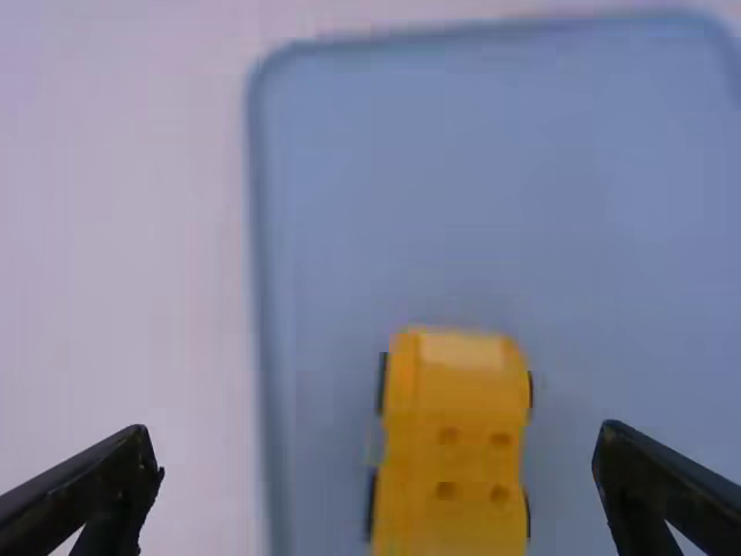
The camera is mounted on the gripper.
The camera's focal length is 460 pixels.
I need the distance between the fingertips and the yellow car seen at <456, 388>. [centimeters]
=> Roughly 6.9 centimeters
